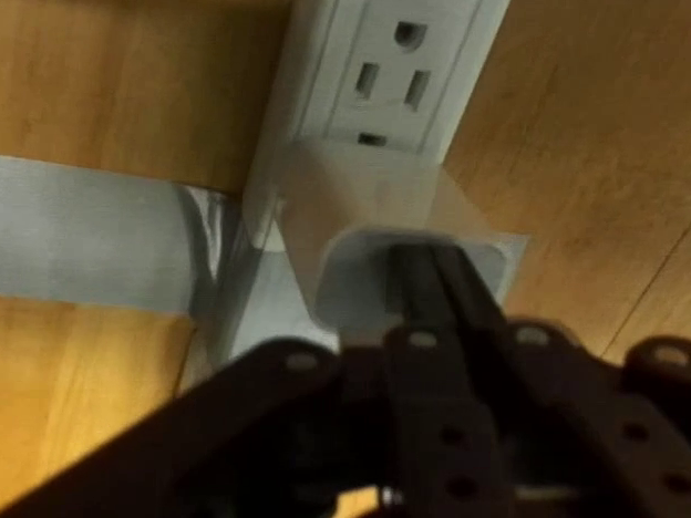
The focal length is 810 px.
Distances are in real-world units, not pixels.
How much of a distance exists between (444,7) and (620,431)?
0.12 meters

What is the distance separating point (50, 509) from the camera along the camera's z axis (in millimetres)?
88

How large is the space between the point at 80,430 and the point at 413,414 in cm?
21.2

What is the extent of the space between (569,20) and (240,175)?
0.10 m

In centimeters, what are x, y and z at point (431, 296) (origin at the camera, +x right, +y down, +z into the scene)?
(1.5, 0.7, 14.7)

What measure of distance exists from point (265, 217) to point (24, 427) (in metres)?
0.13

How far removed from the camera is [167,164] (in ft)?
0.75

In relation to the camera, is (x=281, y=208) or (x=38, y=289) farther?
(x=38, y=289)

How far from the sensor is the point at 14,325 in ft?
0.82

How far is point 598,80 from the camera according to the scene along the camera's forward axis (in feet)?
0.79

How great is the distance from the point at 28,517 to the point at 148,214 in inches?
6.21

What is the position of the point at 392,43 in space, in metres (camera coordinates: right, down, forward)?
(0.011, -0.050, 0.190)

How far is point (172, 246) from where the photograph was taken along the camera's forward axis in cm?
24.5

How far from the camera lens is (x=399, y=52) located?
192 mm

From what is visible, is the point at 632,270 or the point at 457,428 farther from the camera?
the point at 632,270

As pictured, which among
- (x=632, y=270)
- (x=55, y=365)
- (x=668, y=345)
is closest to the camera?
(x=668, y=345)

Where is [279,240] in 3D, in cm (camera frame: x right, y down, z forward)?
(-1.8, -0.5, 21.6)

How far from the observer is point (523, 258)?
0.28m

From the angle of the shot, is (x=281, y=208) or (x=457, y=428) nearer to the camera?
(x=457, y=428)

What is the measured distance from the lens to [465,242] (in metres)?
0.17

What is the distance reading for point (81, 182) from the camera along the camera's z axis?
227mm

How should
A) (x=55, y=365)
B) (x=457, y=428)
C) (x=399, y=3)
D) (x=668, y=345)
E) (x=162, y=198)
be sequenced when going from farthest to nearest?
(x=55, y=365)
(x=162, y=198)
(x=399, y=3)
(x=668, y=345)
(x=457, y=428)

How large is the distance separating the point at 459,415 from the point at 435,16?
115mm
